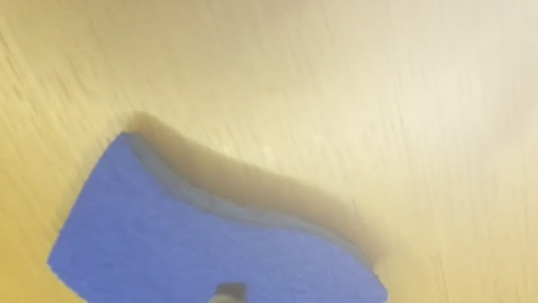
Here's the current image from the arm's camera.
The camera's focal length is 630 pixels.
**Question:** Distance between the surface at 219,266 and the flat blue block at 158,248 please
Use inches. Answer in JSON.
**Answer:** {"estimate_in": 0.9}

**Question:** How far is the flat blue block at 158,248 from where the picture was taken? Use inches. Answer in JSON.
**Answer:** {"estimate_in": 8.6}

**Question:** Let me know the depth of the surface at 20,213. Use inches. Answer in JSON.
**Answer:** {"estimate_in": 9.7}

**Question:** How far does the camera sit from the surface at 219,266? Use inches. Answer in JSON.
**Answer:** {"estimate_in": 8.5}

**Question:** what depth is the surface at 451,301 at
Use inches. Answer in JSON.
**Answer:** {"estimate_in": 9.3}

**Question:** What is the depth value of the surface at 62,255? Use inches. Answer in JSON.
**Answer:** {"estimate_in": 9.1}

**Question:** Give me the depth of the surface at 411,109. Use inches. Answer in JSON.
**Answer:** {"estimate_in": 8.1}

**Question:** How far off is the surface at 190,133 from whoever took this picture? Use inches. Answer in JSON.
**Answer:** {"estimate_in": 8.7}

